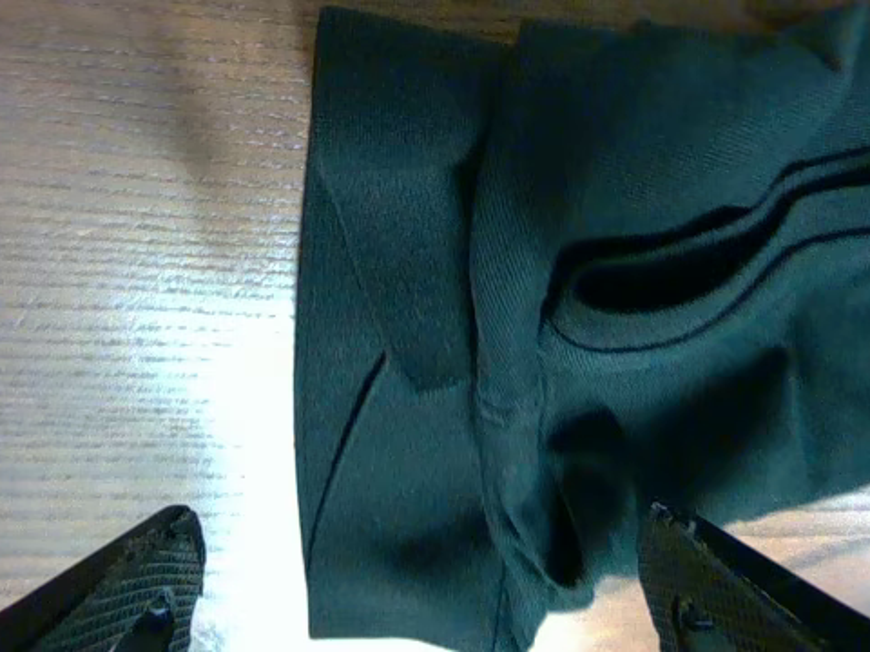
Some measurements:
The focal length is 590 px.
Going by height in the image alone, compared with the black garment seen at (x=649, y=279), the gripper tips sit lower.
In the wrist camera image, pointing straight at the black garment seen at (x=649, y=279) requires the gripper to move up.
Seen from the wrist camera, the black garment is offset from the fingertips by 6.2 centimeters to the right.
